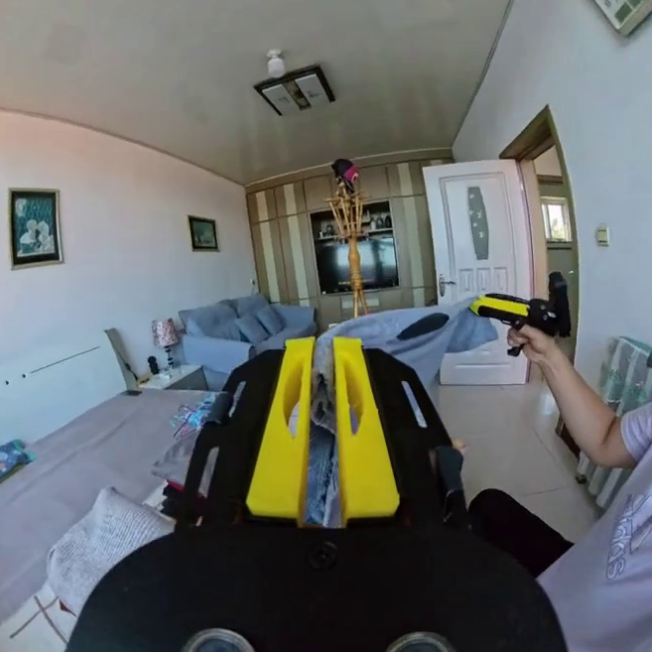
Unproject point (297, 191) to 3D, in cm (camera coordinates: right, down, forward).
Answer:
(-44.8, -221.1, 426.3)

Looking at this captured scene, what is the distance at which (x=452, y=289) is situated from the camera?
2.64 m

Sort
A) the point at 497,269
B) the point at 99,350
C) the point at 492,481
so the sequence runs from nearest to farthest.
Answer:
the point at 492,481, the point at 99,350, the point at 497,269

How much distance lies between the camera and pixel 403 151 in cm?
383.2

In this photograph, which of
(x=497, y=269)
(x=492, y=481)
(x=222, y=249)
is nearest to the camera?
(x=492, y=481)

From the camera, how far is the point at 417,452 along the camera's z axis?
0.239 feet

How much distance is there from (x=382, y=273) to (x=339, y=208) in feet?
7.91

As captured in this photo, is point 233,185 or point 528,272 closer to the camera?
point 528,272

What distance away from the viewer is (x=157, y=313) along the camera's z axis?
2587mm

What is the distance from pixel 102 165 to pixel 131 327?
165.7 centimetres

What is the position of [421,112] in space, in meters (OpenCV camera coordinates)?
(1.147, -2.520, 2.649)

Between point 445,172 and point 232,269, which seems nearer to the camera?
point 445,172

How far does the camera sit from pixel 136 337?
2.29 metres

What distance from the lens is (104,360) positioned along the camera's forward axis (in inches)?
75.35

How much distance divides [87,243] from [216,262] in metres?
1.90

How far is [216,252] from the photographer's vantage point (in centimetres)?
362.3

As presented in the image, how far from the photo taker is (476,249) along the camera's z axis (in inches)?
96.10

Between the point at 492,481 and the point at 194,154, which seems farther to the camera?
the point at 194,154

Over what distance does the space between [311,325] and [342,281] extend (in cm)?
94.9

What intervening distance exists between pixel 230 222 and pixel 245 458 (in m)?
4.46

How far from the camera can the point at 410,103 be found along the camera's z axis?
246.1 centimetres

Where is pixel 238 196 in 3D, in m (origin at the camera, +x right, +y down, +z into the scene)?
(-1.414, -2.150, 4.209)

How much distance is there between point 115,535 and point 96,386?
1.96 metres
